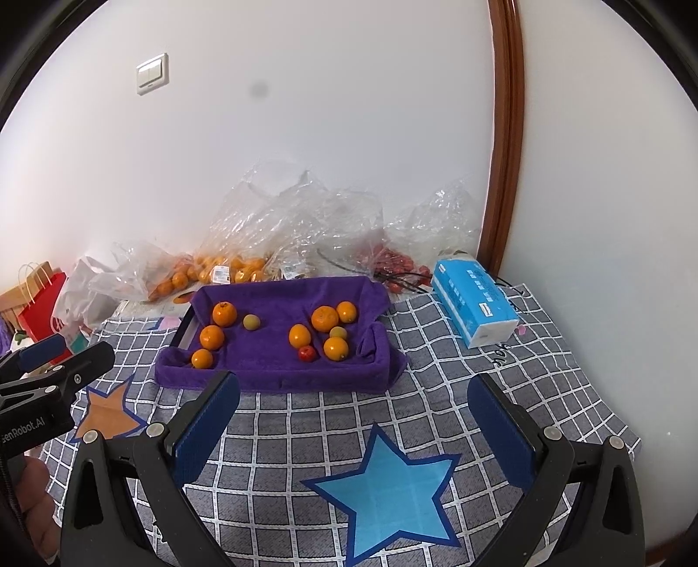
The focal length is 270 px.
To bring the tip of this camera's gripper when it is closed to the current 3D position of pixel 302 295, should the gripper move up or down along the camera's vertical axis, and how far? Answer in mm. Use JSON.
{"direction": "up", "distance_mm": 40}

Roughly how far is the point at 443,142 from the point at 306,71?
33.3cm

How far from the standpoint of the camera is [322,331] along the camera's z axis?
407 mm

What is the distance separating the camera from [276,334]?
412 millimetres

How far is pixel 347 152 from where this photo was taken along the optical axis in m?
0.505

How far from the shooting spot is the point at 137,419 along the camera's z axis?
0.262m

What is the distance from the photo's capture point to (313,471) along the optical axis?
0.810 ft

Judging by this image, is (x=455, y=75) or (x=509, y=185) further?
(x=509, y=185)

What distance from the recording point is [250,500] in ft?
0.677

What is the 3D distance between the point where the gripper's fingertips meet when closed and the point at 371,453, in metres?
0.194

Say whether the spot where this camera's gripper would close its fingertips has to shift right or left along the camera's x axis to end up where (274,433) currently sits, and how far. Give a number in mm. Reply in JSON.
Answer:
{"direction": "left", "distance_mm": 97}

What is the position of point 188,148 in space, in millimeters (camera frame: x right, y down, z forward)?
(-361, -324, 438)

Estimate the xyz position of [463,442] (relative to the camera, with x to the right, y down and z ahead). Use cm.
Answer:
(12.5, 16.8, 26.0)

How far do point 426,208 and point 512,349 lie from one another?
1.075 feet

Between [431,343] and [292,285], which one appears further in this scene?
[292,285]

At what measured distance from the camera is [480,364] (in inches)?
13.65

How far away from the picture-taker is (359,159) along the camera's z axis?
1.696ft

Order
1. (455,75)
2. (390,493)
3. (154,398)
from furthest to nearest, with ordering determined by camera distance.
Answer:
(455,75)
(154,398)
(390,493)

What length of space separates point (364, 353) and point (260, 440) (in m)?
0.179

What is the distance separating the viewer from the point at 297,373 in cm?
31.8

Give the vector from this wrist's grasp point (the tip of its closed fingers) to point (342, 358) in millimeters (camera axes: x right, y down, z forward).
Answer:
(-17, 47, 232)

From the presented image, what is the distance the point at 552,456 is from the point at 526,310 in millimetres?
499

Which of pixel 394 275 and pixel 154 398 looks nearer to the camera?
pixel 154 398

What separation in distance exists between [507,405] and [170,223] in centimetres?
71.0

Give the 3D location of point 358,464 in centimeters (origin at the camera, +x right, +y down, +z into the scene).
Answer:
(0.4, 18.3, 25.4)

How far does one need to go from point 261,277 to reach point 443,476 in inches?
18.25

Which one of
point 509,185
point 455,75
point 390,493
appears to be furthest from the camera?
point 509,185
